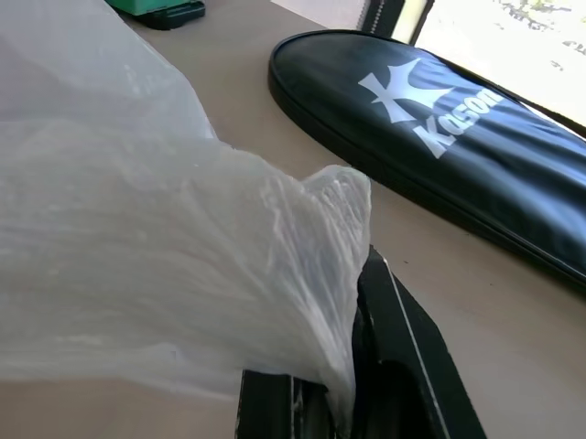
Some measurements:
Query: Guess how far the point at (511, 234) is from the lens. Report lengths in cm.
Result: 23.4 cm.
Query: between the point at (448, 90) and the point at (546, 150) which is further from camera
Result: The point at (448, 90).
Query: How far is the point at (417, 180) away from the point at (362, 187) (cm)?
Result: 18.9 cm.
